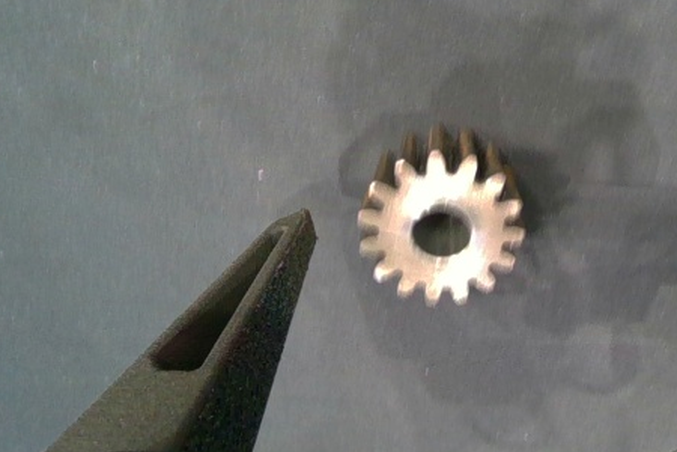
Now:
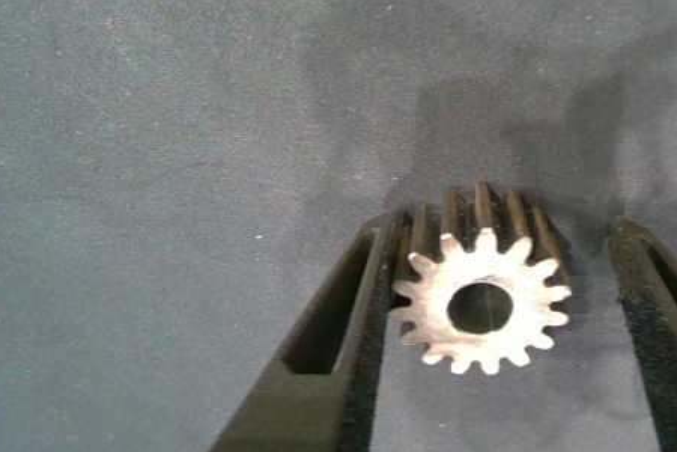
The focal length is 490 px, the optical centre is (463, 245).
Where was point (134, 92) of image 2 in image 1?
[151, 26]
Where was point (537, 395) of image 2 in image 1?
[518, 361]
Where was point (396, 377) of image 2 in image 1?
[381, 334]
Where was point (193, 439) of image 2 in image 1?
hidden
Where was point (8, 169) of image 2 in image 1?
[21, 95]
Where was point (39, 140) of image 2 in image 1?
[55, 68]
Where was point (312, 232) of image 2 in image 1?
[310, 178]
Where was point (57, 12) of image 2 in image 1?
out of view
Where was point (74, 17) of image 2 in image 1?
out of view
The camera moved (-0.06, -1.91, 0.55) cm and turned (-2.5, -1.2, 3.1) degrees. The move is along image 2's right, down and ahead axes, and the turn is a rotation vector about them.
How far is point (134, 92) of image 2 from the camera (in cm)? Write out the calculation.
Same point in image 1: (151, 26)
Lens distortion: small
With the camera's turn undone = (151, 26) rotated by (2.5, 1.2, -3.1) degrees = (147, 20)
Shift in y = 20 - 92 = -72 px
Pixels from centre = 20 - 245 = -225 px
Depth = (focal length × move down - pixels from centre × move ahead) / shift = (490 × (-1.91) - (-225) × 0.55) / (-72) = (-935.9 - (-123.75)) / (-72) = -812.15 / (-72) = 11.3 cm
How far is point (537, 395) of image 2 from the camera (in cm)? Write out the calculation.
Same point in image 1: (518, 361)
Lens distortion: small
With the camera's turn undone = (518, 361) rotated by (2.5, 1.2, -3.1) degrees = (533, 336)
Shift in y = 336 - 395 = -59 px
Pixels from centre = 336 - 245 = 91 px
Depth = (focal length × move down - pixels from centre × move ahead) / shift = (490 × (-1.91) - 91 × 0.55) / (-59) = (-935.9 - 50.05) / (-59) = -985.95 / (-59) = 16.7 cm
